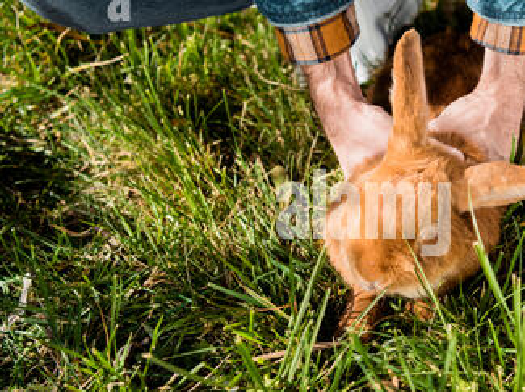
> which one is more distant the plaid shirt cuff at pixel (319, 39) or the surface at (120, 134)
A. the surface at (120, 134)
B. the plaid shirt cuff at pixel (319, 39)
A. the surface at (120, 134)
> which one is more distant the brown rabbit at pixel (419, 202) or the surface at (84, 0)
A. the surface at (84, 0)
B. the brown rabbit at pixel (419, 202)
A. the surface at (84, 0)
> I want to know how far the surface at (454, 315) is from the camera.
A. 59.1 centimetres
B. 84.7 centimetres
B. 84.7 centimetres
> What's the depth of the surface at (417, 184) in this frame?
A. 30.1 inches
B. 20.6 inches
A. 30.1 inches
